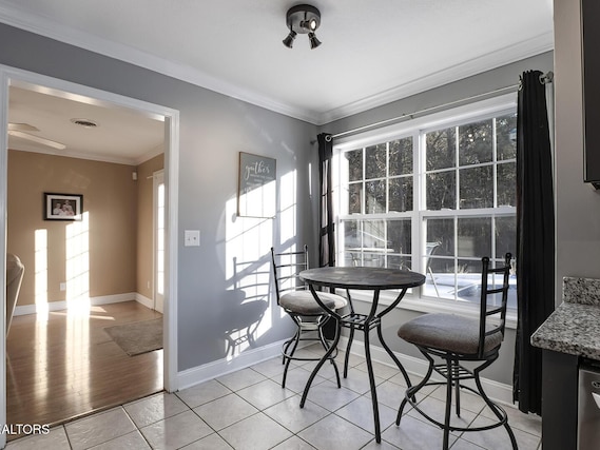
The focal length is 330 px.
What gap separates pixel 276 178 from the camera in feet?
10.7

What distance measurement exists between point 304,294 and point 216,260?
80cm

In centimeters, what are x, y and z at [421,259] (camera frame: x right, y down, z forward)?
(105, 30, 286)

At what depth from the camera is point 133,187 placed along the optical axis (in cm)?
562

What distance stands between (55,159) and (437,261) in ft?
17.9

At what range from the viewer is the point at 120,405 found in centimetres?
223

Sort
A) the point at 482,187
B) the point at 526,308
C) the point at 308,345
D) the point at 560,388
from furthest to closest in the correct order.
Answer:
the point at 308,345 → the point at 482,187 → the point at 526,308 → the point at 560,388

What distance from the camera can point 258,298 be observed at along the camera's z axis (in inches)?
121

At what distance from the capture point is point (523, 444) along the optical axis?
186cm

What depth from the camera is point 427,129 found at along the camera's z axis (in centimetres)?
287

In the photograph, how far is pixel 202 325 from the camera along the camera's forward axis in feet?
8.73

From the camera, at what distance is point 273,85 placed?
2.89 m

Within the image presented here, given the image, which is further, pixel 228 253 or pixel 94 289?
pixel 94 289

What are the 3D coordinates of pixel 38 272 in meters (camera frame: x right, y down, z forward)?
(-3.85, 0.70, 4.67)

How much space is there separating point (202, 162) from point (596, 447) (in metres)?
2.63

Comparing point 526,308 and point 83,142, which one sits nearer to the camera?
point 526,308

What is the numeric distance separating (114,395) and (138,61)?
8.04 ft

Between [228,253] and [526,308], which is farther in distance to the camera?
[228,253]

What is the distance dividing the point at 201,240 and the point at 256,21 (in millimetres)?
1630

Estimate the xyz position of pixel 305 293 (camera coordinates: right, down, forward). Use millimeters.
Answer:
(42, 592, 2805)

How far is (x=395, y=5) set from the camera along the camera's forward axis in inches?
73.8

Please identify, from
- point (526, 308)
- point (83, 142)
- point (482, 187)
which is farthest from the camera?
point (83, 142)

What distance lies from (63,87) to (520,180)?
2967mm
